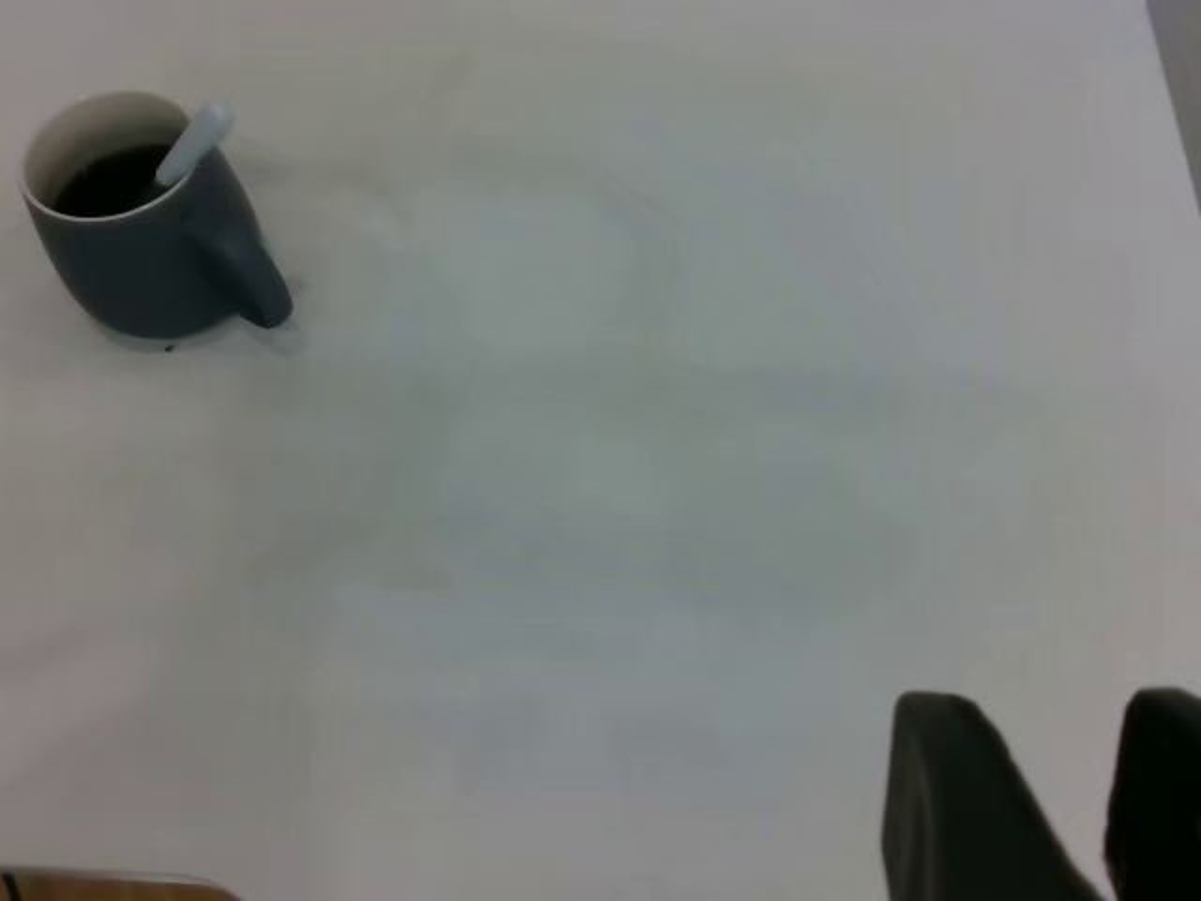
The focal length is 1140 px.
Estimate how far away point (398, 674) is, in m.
0.48
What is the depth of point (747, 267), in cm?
59.7
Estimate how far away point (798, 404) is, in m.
0.56
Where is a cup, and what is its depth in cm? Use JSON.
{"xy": [130, 244], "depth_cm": 49.7}
